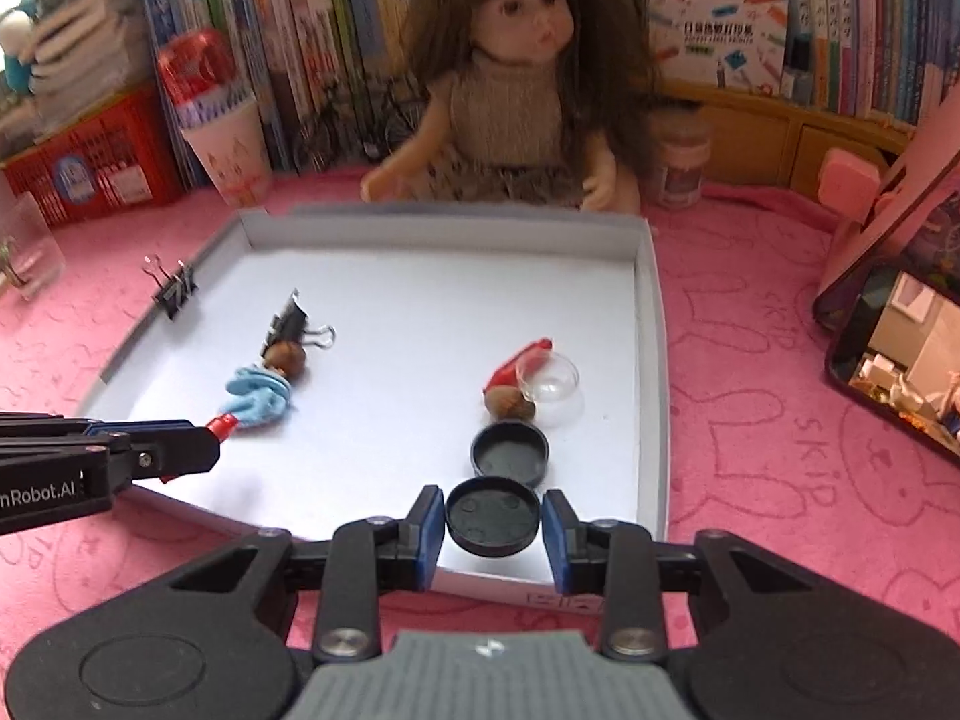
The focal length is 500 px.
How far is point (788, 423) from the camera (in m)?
0.225
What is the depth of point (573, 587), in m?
0.097
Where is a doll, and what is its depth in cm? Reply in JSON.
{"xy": [529, 54], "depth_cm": 27.1}
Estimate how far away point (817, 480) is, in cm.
20.2
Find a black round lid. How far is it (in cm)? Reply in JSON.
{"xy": [492, 516], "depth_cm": 15.4}
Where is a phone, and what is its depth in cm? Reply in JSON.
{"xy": [908, 353], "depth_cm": 20.2}
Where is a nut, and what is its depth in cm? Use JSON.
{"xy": [503, 401], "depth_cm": 22.7}
